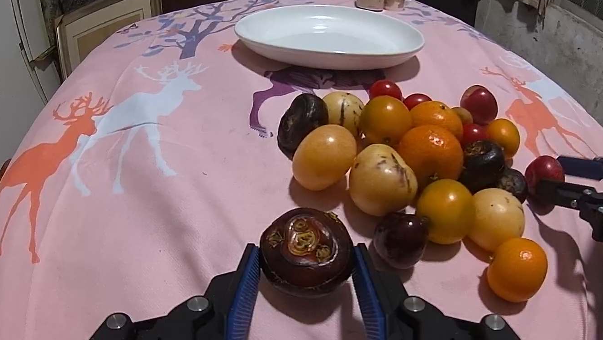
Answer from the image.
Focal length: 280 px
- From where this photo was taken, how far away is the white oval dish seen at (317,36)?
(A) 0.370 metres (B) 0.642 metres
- A
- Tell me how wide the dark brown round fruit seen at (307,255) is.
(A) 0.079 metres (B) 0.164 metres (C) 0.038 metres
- C
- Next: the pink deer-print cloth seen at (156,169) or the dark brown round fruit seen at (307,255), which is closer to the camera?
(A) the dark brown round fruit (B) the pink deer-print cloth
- A
